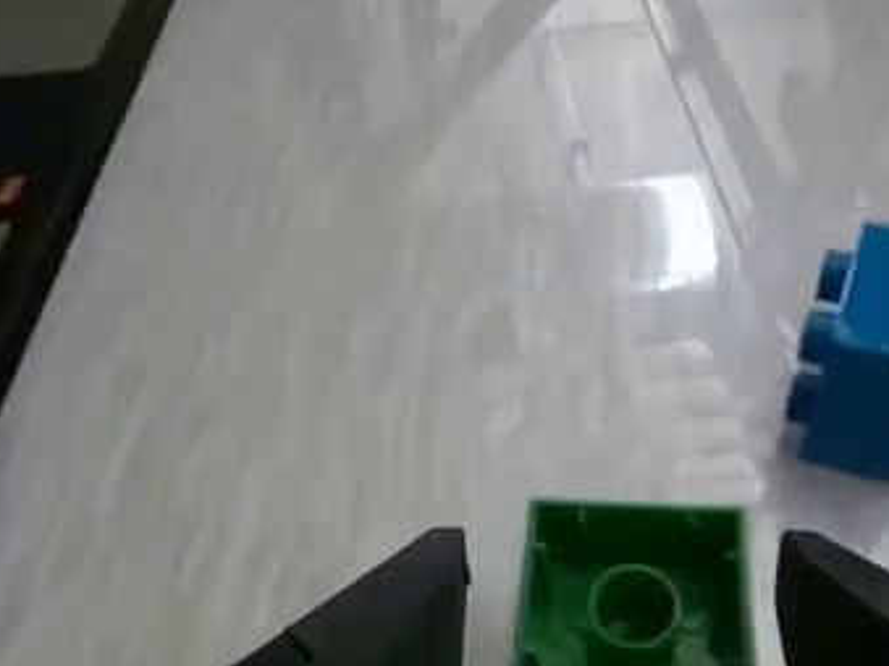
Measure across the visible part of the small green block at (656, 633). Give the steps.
Physical span ≈ 3.1 cm
Edge pixels: (517, 633), (751, 633)
Span in the image = 751 − 517 = 234 px
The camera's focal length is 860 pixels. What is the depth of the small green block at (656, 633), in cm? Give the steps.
Depth = focal length × physical span ÷ span in the image = 860 × 3.1 ÷ 234 = 11.4 cm
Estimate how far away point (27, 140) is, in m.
0.257
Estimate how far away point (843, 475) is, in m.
0.161
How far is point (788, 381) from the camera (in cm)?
17.8
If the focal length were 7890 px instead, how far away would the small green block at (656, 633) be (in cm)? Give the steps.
Depth = focal length × physical span ÷ span in the image = 7890 × 3.1 ÷ 234 = 104.5 cm
